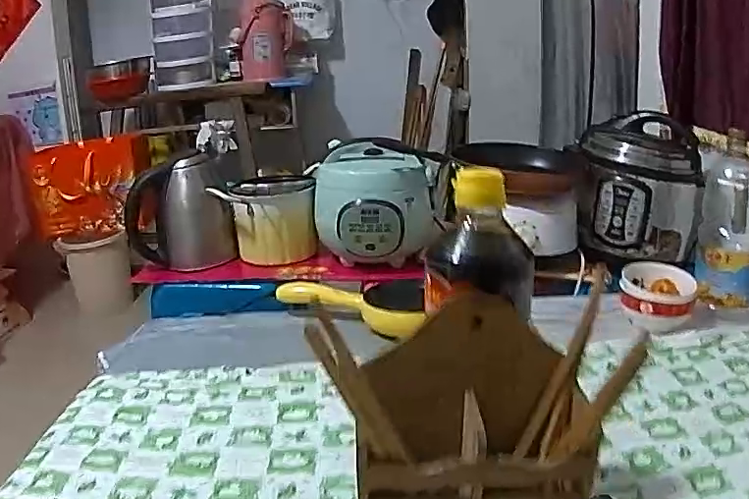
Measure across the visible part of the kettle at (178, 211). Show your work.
Physical size ≈ 22.0 cm
Endpoints: (174, 157), (183, 270)
Size in the image = sqrt((183 - 174)^2 + (270 - 157)^2) = 113 px
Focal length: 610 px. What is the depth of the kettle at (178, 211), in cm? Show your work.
Depth = focal length * physical size / size in the image = 610 * 22.0 / 113 = 118.8 cm
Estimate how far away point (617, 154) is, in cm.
96.7
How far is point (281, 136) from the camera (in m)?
2.26
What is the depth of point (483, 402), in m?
0.38
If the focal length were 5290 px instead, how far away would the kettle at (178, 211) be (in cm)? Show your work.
Depth = focal length * physical size / size in the image = 5290 * 22.0 / 113 = 1029.9 cm
